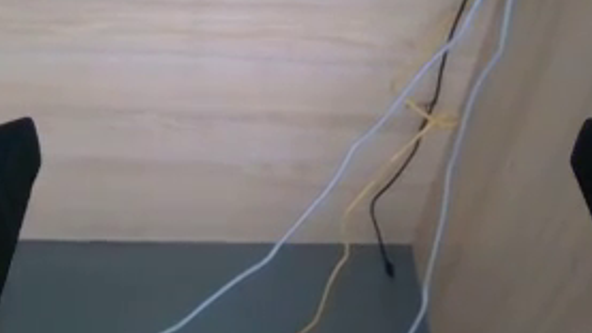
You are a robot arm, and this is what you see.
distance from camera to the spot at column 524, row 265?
About 825 mm from the camera.
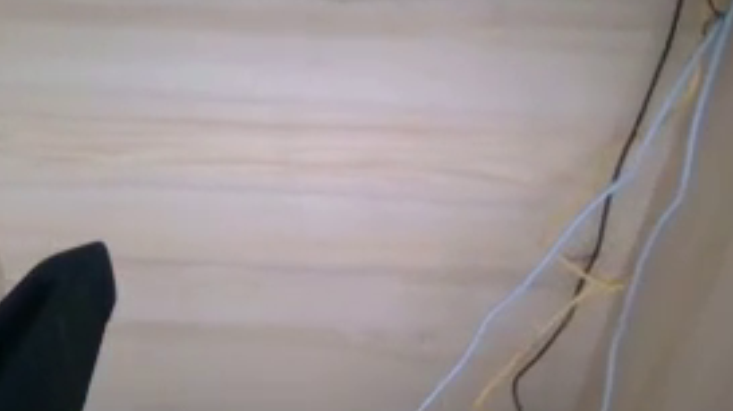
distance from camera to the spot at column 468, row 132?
About 860 mm from the camera.
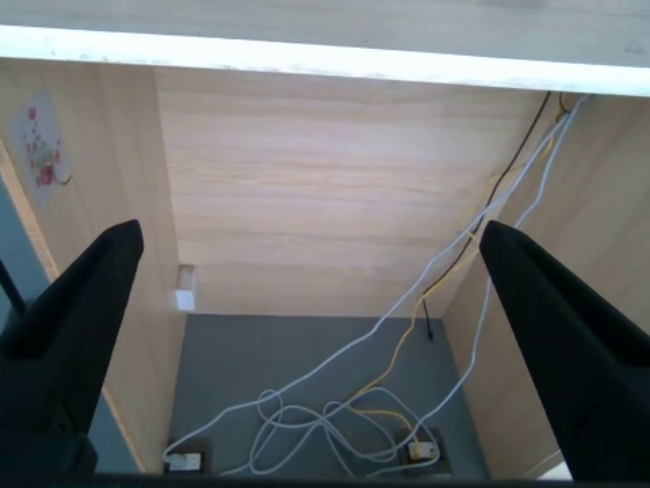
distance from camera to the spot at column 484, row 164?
About 885 mm from the camera.
